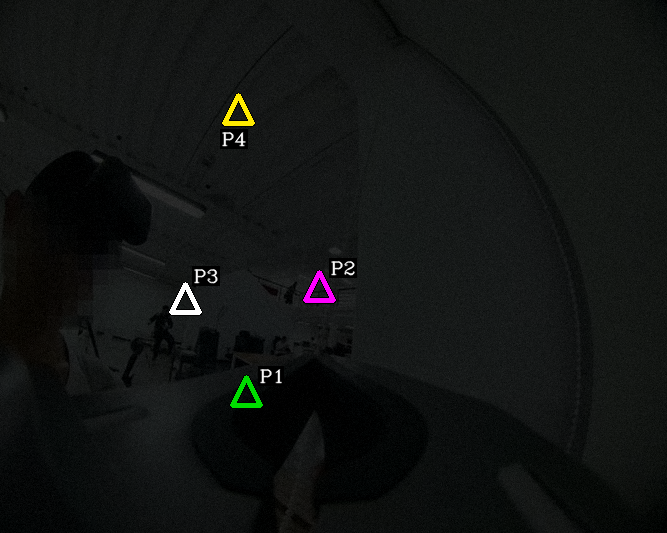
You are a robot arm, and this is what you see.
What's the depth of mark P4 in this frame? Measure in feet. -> 2.9 ft
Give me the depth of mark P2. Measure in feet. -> 13.4 ft
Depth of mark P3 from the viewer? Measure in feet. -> 12.9 ft
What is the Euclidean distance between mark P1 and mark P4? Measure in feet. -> 4.7 ft
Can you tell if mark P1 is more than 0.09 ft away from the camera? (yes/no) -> yes
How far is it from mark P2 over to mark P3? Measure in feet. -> 11.1 ft
